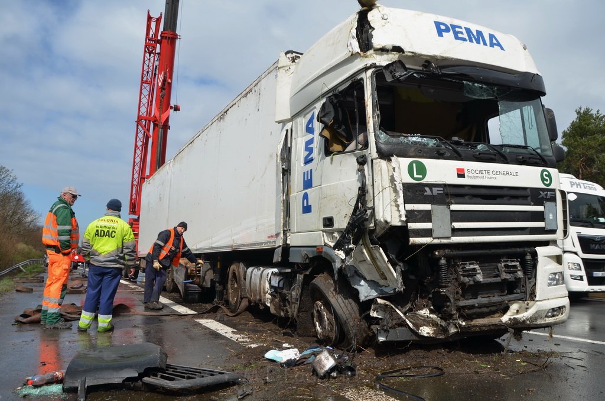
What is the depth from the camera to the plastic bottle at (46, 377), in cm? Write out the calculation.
Edges: (24, 381), (64, 375)
True span across the view ≈ 32.9 cm
Span in pixels = √((64 - 24)² + (381 - 375)²) = 40 px
Focal length ≈ 470 px
Depth = focal length · true span / span in pixels = 470 · 32.9 / 40 = 386.6 cm
